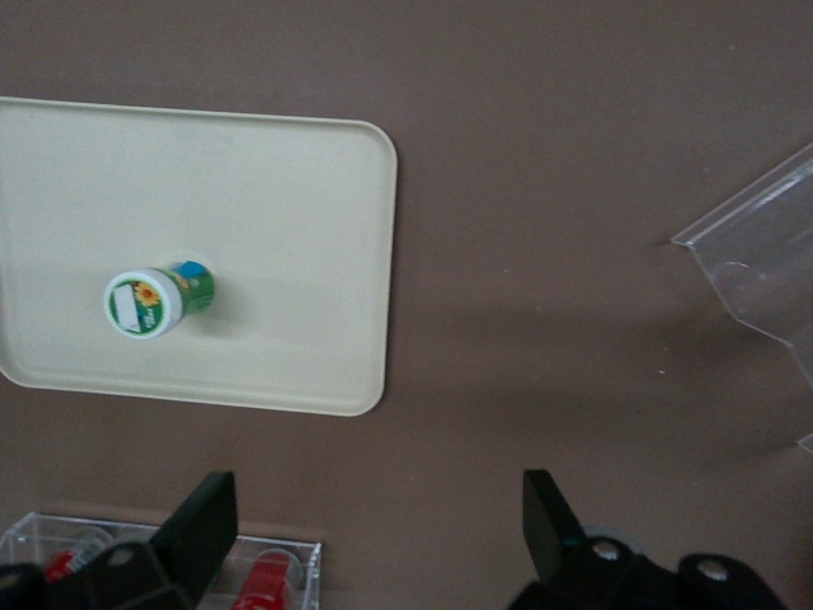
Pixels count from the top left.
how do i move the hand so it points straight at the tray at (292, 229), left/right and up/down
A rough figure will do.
10 cm left, then 8 cm up.

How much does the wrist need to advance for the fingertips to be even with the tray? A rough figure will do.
30 cm.

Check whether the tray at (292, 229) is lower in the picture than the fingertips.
No.

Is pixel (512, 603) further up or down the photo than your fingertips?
Down.

